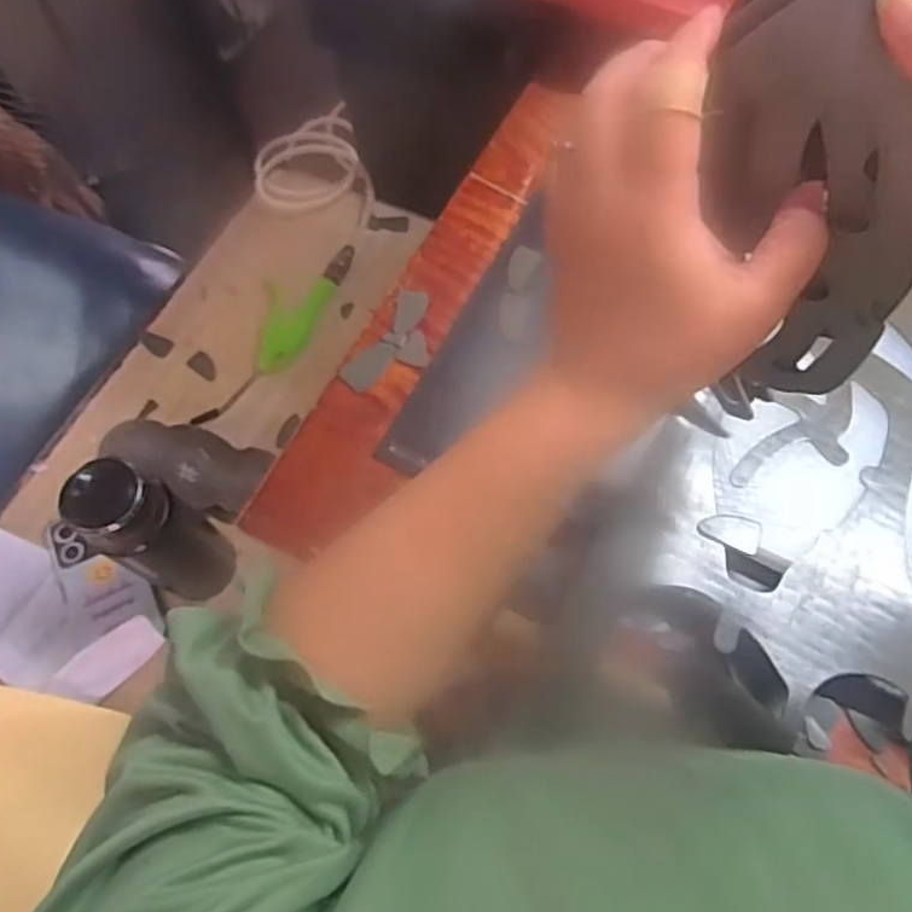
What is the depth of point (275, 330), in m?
0.90
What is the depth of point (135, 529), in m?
0.66
